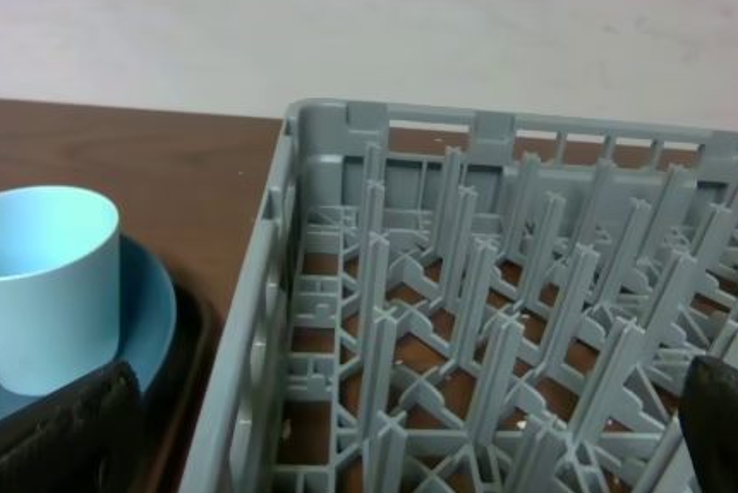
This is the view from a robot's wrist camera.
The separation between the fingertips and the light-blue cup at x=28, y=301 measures 205 mm.
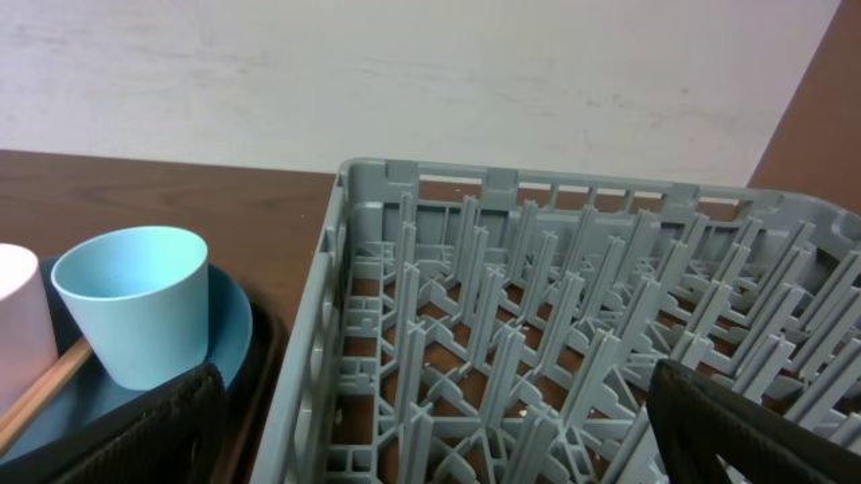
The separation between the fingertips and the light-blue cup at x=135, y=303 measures 199 mm.
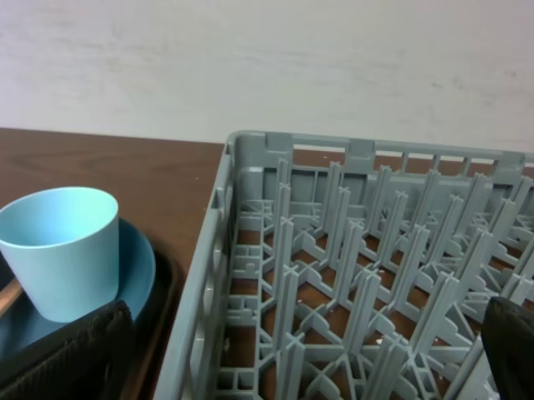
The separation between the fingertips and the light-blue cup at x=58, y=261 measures 205 mm.
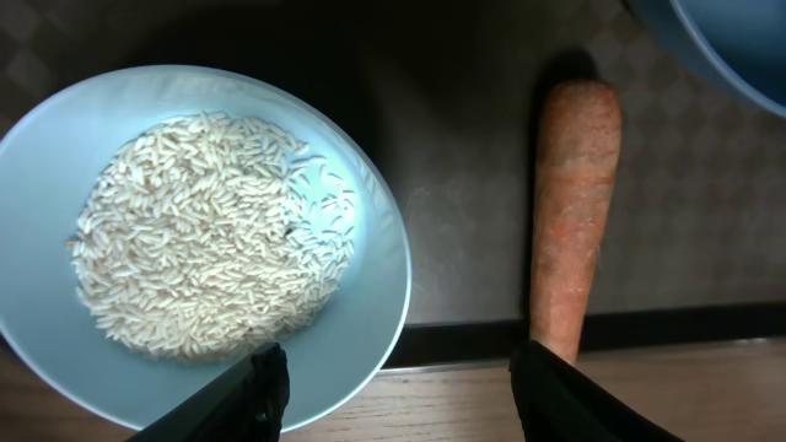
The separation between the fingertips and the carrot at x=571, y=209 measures 87 mm.
